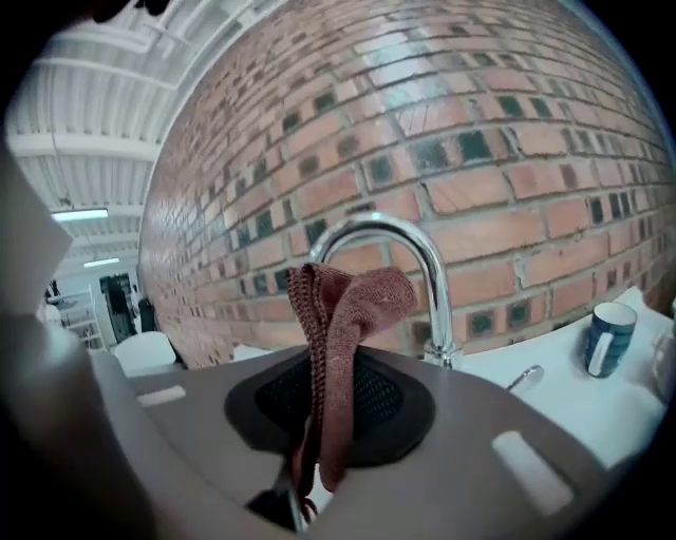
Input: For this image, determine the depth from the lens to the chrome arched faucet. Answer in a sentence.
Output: Seen from the camera, the chrome arched faucet lies at a depth of 5.4 inches.
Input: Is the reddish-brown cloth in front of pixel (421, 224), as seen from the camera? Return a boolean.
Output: True
